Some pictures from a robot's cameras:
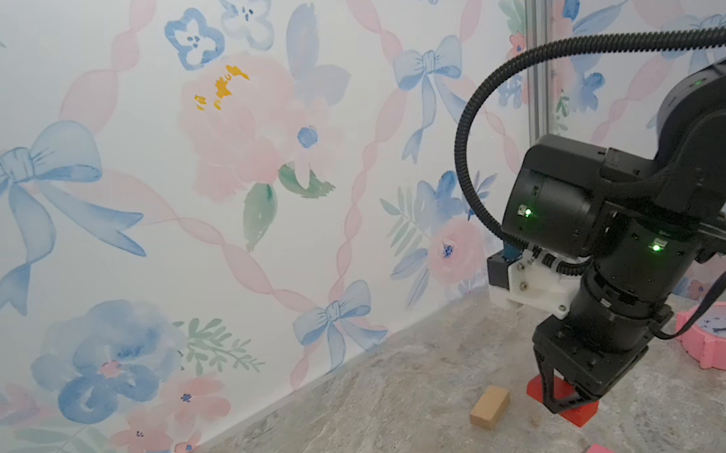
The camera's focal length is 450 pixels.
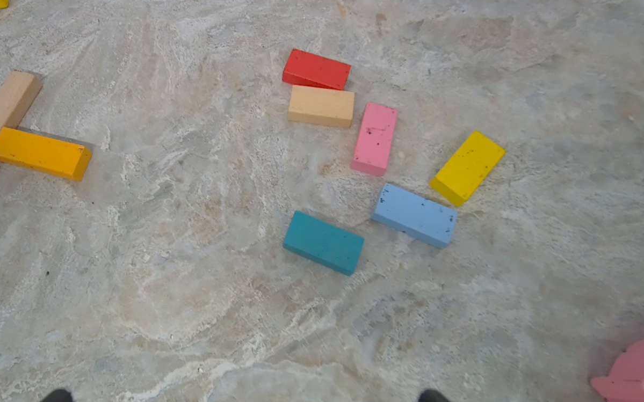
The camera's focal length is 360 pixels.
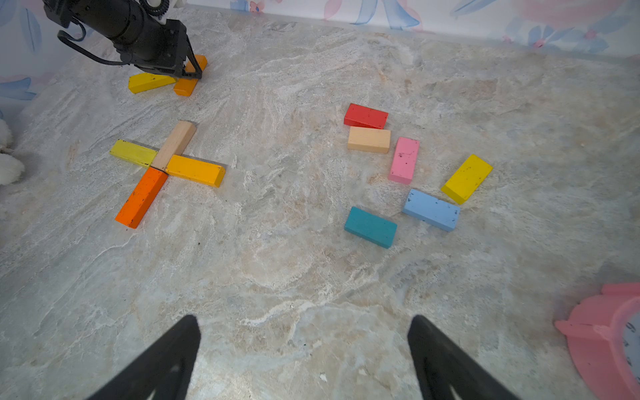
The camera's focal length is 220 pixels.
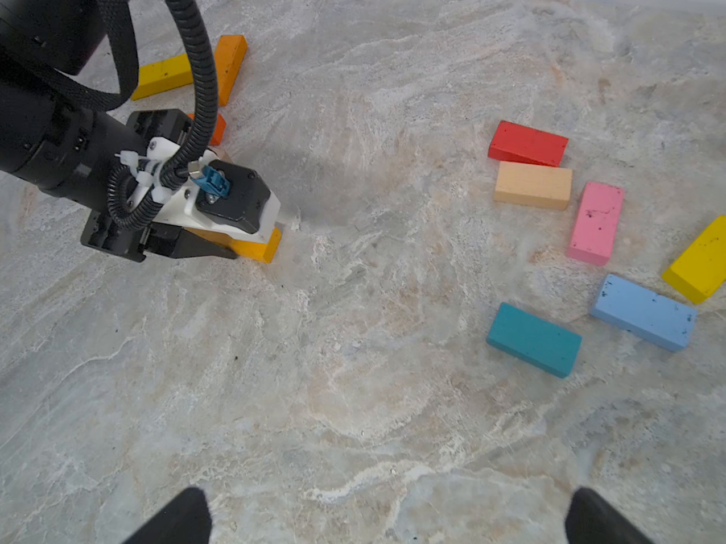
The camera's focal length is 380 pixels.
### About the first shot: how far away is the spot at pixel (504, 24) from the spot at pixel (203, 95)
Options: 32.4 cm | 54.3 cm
54.3 cm

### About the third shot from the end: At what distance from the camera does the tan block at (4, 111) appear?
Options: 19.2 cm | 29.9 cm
29.9 cm

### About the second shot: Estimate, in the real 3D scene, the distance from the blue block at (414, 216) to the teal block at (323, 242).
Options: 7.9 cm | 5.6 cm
7.9 cm

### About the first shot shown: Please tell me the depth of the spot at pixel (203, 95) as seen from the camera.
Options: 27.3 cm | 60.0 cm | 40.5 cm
60.0 cm

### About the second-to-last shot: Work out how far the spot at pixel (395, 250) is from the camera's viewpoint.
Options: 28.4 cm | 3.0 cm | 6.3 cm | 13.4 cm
28.4 cm

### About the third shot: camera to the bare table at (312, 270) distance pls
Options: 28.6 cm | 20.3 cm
28.6 cm

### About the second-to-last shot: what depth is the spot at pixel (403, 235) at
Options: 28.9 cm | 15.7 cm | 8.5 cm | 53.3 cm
28.9 cm

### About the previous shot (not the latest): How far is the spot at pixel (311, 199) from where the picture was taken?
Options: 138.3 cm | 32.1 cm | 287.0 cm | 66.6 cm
32.1 cm

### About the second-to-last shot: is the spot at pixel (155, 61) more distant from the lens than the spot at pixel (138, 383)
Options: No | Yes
Yes

